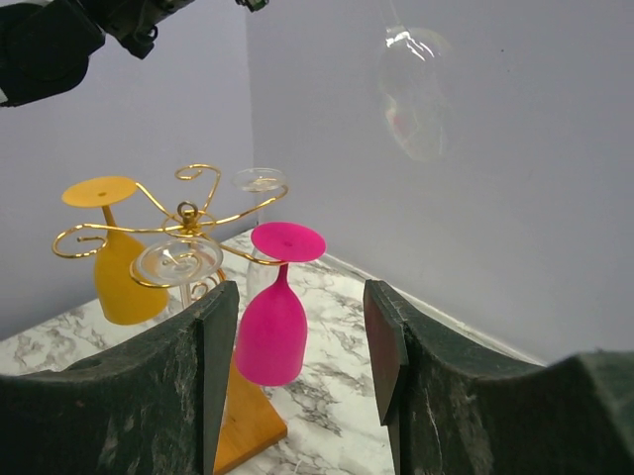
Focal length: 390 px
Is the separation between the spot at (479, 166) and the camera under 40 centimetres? No
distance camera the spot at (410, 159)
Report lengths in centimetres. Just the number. 73.6
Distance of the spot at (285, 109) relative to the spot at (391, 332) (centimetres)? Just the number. 86.4
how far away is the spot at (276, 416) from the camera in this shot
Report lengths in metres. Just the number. 0.563
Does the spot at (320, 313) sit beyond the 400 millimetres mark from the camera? Yes
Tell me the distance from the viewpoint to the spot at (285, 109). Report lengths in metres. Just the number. 0.894
